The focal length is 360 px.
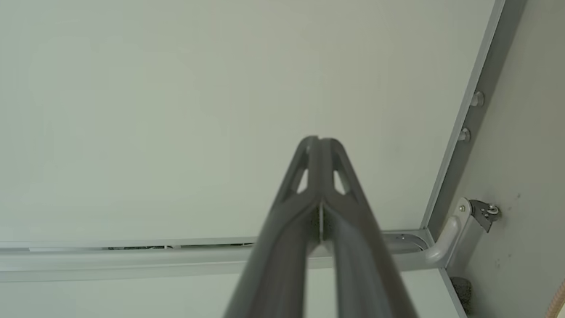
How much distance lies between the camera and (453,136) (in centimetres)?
78.5

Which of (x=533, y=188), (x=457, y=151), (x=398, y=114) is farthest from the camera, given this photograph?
(x=457, y=151)

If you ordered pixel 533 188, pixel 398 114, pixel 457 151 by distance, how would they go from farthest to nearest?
pixel 457 151 → pixel 398 114 → pixel 533 188

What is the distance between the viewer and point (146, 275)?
0.822 meters

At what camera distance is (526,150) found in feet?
2.122

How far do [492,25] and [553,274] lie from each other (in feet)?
1.514

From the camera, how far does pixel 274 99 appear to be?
71.8 centimetres

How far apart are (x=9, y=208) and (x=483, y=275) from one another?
1.087m

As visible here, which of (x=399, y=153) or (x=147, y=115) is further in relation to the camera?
(x=399, y=153)

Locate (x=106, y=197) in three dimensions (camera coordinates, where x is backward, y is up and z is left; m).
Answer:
(-0.845, -0.086, 0.397)

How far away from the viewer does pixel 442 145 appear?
80.1cm

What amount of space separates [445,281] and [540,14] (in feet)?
1.982

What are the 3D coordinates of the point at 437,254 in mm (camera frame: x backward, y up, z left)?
(-829, -222, -362)

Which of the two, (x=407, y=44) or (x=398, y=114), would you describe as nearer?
(x=407, y=44)

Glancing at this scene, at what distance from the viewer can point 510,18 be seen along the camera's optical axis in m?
0.658

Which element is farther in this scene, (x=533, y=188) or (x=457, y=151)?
(x=457, y=151)

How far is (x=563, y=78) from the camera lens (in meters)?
0.543

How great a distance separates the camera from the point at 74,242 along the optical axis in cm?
93.0

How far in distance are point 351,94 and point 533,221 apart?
41.7 cm

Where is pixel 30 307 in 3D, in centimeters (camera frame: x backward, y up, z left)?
(-75.2, -29.0, 49.5)

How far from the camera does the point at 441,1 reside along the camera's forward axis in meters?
0.594

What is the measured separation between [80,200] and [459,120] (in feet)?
2.858

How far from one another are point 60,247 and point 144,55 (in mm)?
549
